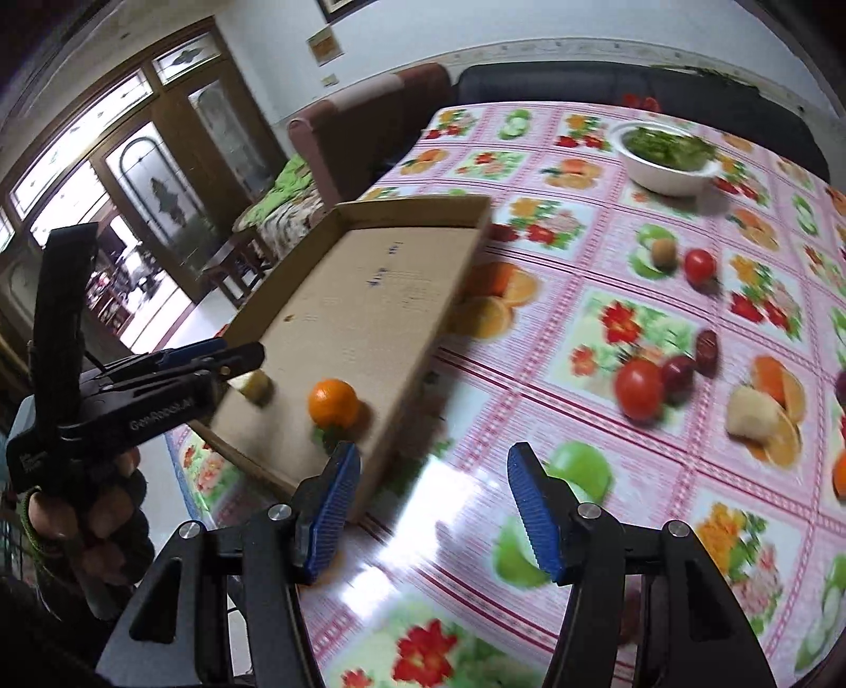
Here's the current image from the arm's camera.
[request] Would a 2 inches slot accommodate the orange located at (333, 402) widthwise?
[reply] yep
